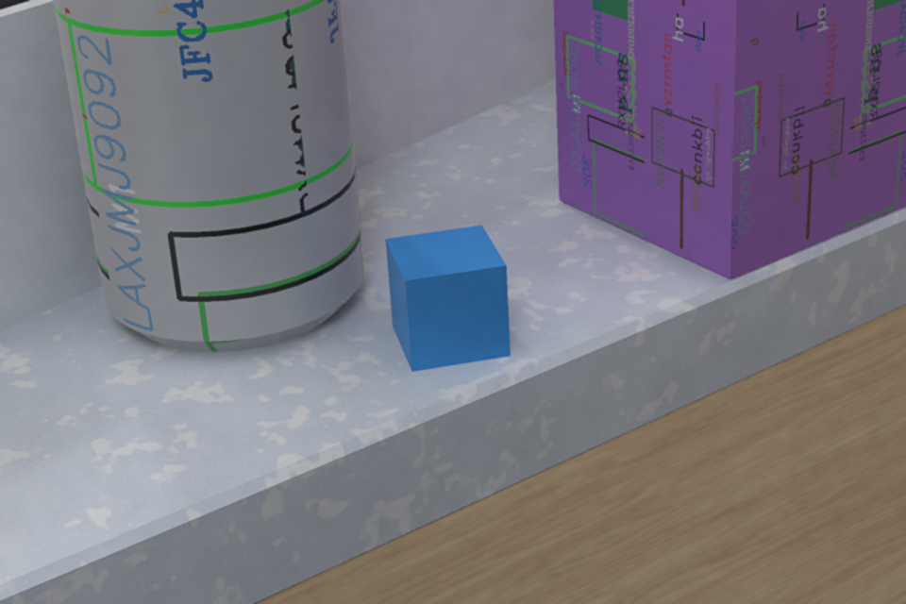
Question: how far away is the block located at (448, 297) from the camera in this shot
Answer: Roughly 37.0 cm from the viewpoint.

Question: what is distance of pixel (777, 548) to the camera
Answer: About 176.3 cm from the camera.

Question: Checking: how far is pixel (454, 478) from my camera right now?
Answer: Roughly 37.2 cm from the viewpoint.

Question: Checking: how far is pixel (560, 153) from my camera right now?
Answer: Estimated at 44.9 cm.

